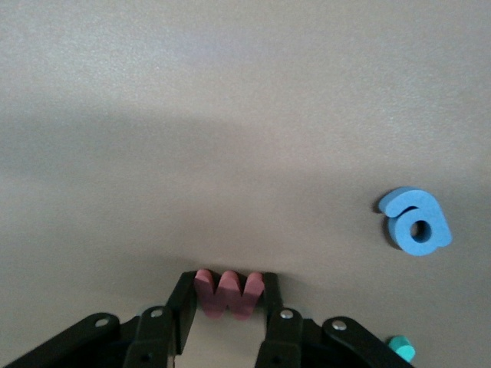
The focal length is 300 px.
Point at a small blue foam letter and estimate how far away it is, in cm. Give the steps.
Position in the image: (408, 205)
Edges: (401, 187), (428, 253)
Size in pixels = √((428 - 401)² + (253 - 187)²) = 71 px
True size ≈ 3.4 cm
Distance = focal length × true size / size in pixels = 300 × 3.4 / 71 = 14.4 cm
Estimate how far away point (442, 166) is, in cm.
13.9
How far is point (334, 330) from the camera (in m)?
0.11
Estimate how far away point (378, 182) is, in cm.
14.3
